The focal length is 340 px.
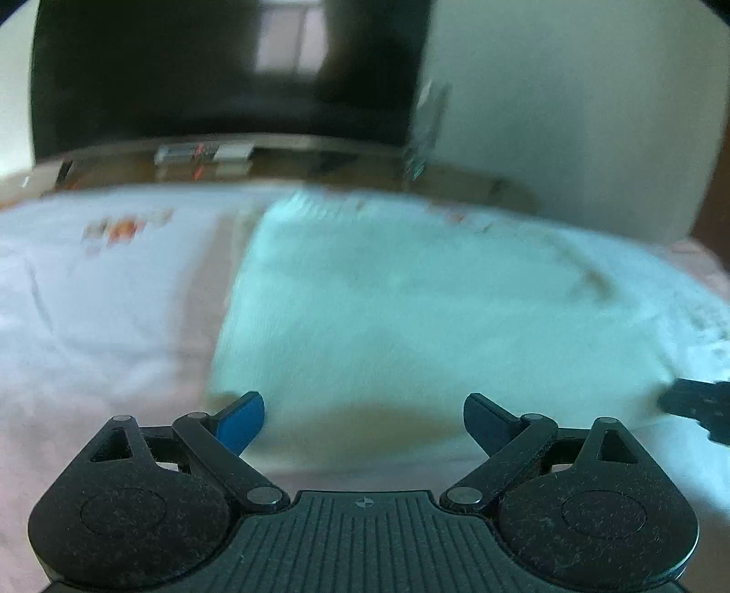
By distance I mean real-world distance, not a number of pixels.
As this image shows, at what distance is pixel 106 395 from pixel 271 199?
24.8cm

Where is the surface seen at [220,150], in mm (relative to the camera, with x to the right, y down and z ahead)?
(-367, -414, 739)

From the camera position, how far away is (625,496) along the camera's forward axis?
4.6 centimetres

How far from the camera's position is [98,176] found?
682 millimetres

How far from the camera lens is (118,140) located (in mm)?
648

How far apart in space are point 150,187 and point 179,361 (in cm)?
27.9

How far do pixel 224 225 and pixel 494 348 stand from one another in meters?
0.23

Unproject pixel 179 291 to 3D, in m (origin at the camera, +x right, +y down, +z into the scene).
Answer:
(-0.127, -0.016, 0.211)

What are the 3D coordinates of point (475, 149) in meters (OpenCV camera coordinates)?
(0.374, -0.558, 1.022)

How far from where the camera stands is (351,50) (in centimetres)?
61.7

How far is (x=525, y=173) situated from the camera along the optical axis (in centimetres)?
107.5

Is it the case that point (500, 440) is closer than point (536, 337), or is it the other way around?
point (500, 440)

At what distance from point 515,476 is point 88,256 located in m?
0.29

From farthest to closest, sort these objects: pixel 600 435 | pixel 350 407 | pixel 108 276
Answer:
1. pixel 108 276
2. pixel 350 407
3. pixel 600 435

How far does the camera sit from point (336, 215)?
306mm

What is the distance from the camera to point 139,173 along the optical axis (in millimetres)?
709

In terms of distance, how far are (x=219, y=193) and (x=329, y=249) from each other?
0.18 metres

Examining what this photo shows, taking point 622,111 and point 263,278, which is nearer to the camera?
point 263,278

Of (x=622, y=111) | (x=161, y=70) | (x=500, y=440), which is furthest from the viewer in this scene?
(x=622, y=111)

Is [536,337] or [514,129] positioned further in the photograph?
[514,129]

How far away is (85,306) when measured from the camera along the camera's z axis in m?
0.17

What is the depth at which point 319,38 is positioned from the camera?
0.59m

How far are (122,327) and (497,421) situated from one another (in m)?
0.21
